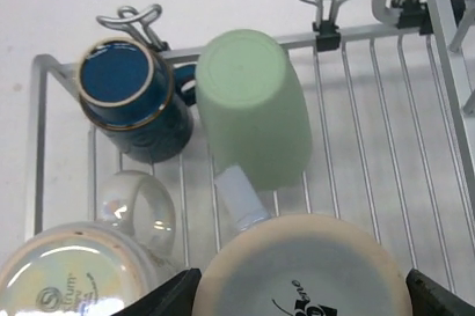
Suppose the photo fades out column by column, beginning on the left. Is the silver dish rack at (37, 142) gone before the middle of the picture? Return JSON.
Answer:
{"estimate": "yes"}
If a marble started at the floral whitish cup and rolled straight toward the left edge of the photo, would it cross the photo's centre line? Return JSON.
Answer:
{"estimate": "no"}
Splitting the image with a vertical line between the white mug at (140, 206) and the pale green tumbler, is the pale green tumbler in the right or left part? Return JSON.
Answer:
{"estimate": "right"}
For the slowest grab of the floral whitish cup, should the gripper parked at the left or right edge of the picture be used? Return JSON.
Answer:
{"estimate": "right"}
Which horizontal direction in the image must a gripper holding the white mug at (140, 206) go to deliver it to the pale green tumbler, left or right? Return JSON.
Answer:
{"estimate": "right"}
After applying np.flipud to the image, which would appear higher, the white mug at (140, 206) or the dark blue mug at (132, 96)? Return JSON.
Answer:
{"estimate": "the white mug"}
